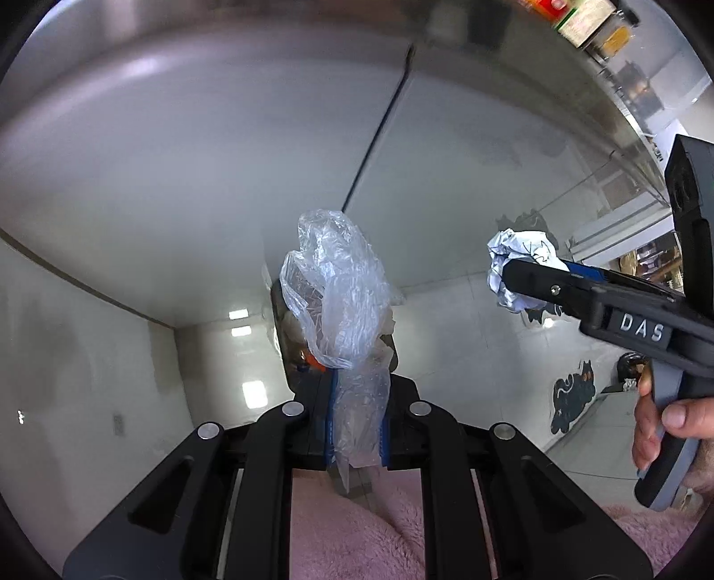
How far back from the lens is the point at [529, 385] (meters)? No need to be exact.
0.97 m.
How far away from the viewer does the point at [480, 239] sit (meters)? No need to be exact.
0.53 m.
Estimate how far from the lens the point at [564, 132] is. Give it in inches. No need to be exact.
8 in.
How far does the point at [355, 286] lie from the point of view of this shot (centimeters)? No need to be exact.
10 cm.
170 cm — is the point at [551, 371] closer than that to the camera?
Yes.
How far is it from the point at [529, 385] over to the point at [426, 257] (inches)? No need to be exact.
34 in.
